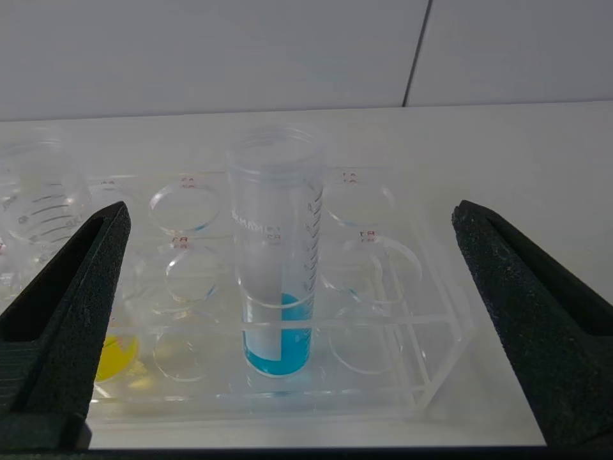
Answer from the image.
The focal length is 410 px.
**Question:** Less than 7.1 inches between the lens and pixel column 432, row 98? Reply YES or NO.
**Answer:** NO

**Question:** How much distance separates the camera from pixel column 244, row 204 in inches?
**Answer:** The camera sees pixel column 244, row 204 at a depth of 5.1 inches.

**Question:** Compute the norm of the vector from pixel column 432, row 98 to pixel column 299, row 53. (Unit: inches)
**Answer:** As the crow flies, pixel column 432, row 98 to pixel column 299, row 53 is 5.0 inches.

